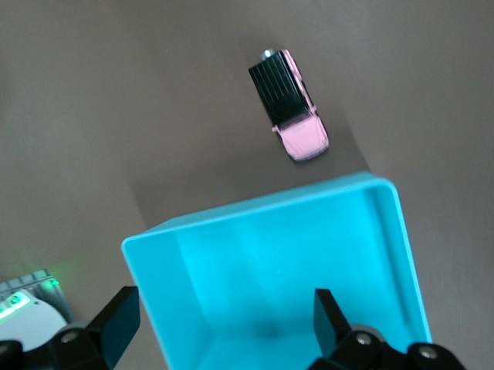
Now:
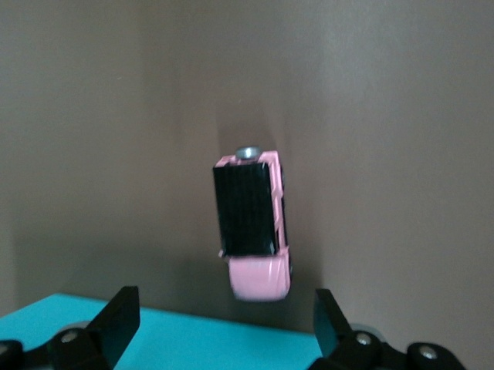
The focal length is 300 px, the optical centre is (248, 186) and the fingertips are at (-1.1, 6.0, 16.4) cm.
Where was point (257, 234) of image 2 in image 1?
[291, 99]
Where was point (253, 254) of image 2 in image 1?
[294, 120]
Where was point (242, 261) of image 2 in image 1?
[289, 129]
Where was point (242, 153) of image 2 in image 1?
[264, 54]
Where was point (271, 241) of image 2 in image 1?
[301, 103]
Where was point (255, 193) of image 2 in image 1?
[280, 74]
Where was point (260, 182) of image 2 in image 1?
[281, 65]
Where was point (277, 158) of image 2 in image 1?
[288, 52]
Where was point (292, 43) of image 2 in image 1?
out of view
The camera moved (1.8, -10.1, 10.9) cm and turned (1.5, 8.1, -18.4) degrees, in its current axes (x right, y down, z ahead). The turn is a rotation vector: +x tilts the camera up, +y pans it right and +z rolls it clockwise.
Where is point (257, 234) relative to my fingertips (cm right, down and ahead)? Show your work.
In image 1: (291, 99)
Lens distortion: small
Corrected for the turn = (291, 99) rotated by (-1.5, -8.1, 18.4) degrees = (272, 120)
Parallax in y = 120 - 234 = -114 px
Pixels from centre = 120 - 186 = -66 px
Depth = (focal length · move down - pixels from centre · move ahead) / parallax = (300 · (-10.1) - (-66) · 10.9) / (-114) = (-3030 - (-719.4)) / (-114) = -2310.6 / (-114) = 20.3 cm
Right of the camera = (x - centre x) · depth / focal length = (257 - 248) · 20.3 / 300 = 0.6 cm
Down from the camera = (y - centre y) · depth / focal length = (234 - 186) · 20.3 / 300 = 3.2 cm
Offset = (right, down, depth) - fingertips = (0.6, 3.2, 20.3) - (-1.1, 6.0, 16.4) = (1.7, -2.8, 3.9) cm
Between the fingers? no
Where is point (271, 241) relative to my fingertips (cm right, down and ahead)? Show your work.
In image 1: (301, 103)
Lens distortion: small
Corrected for the turn = (301, 103) rotated by (-1.5, -8.1, 18.4) degrees = (280, 127)
Parallax in y = 127 - 241 = -114 px
Pixels from centre = 127 - 186 = -59 px
Depth = (focal length · move down - pixels from centre · move ahead) / parallax = (300 · (-10.1) - (-59) · 10.9) / (-114) = (-3030 - (-643.1)) / (-114) = -2386.9 / (-114) = 20.9 cm
Right of the camera = (x - centre x) · depth / focal length = (271 - 248) · 20.9 / 300 = 1.6 cm
Down from the camera = (y - centre y) · depth / focal length = (241 - 186) · 20.9 / 300 = 3.8 cm
Offset = (right, down, depth) - fingertips = (1.6, 3.8, 20.9) - (-1.1, 6.0, 16.4) = (2.7, -2.2, 4.5) cm
Between the fingers? no
